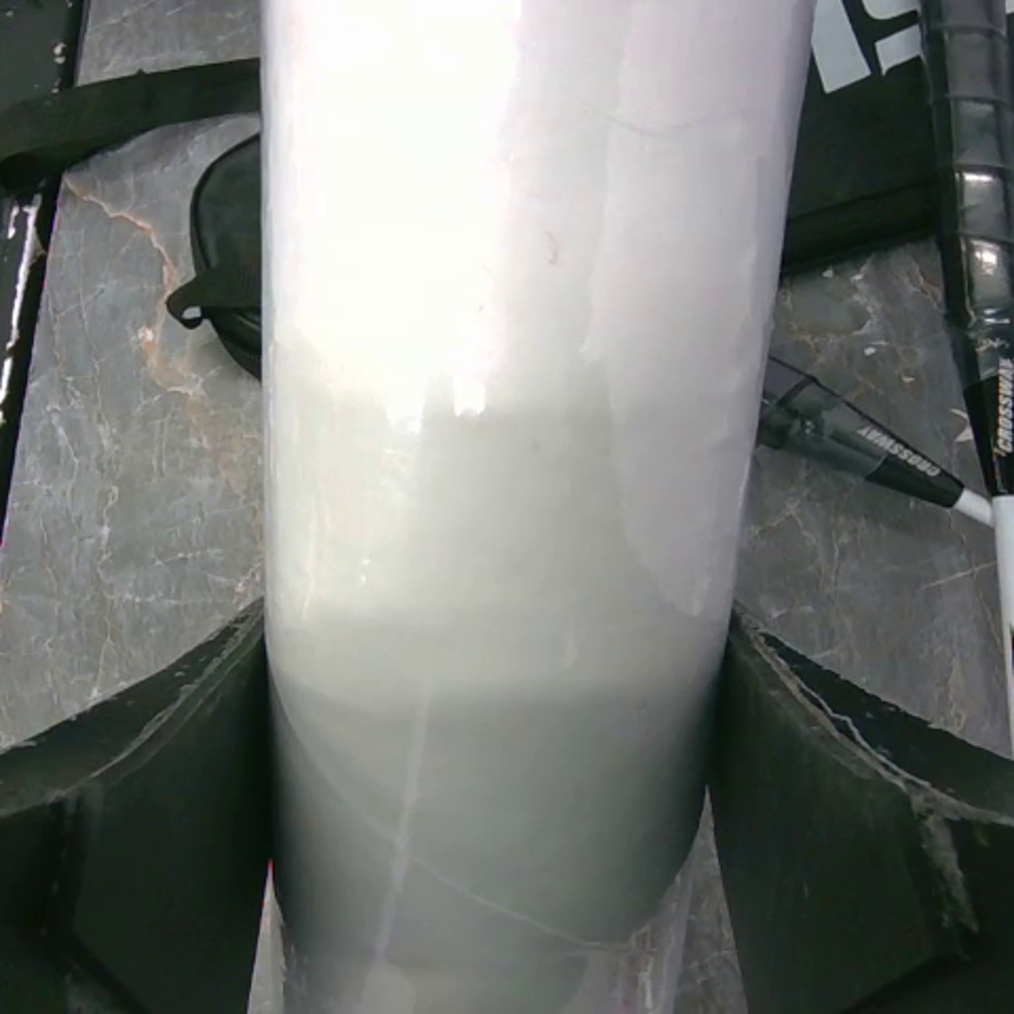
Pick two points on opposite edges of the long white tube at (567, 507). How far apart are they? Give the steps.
Physical size ≈ 5.5 cm
Endpoints: (267, 507), (740, 507)
Size in the image = 740 - 267 = 473 px
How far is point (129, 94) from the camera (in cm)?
33.2
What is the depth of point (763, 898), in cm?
10.6
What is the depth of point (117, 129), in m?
0.334
